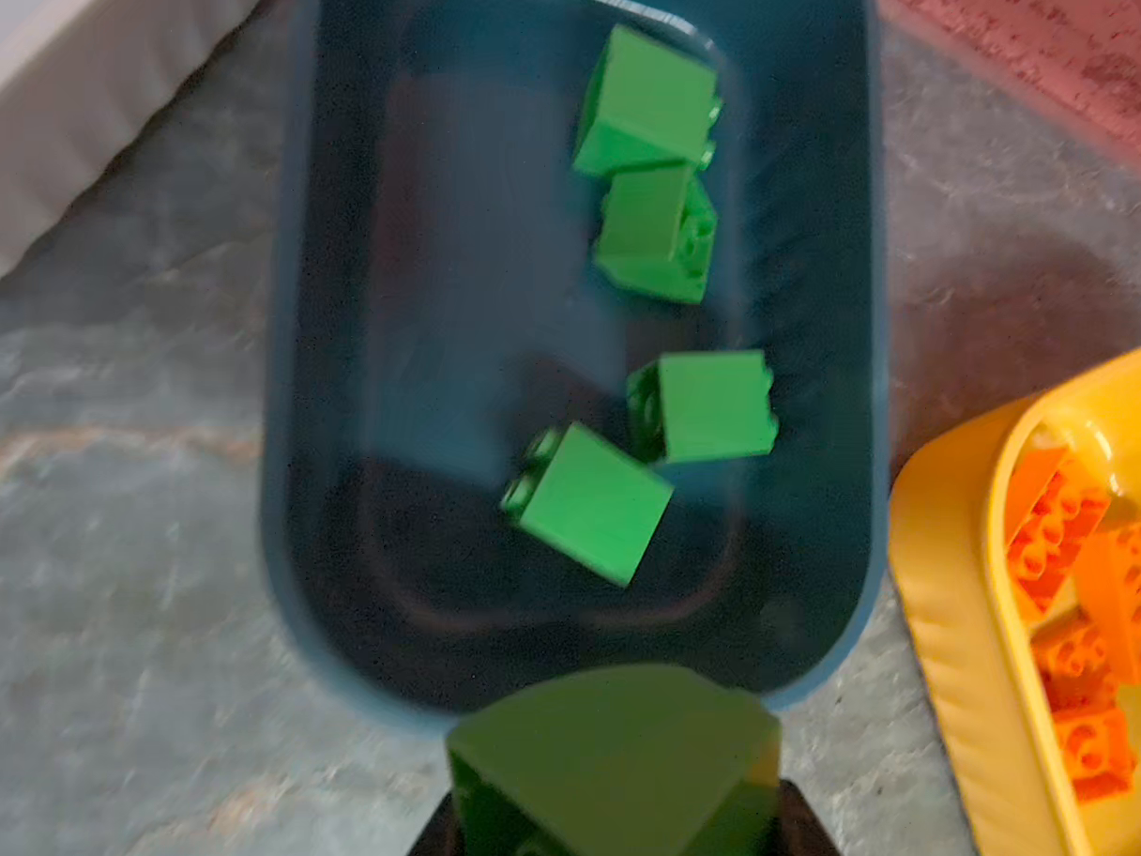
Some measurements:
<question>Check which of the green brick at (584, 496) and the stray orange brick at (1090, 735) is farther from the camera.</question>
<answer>The farther one is the stray orange brick.</answer>
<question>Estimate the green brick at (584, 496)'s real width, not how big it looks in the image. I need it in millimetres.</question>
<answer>Somewhere near 45 mm.</answer>
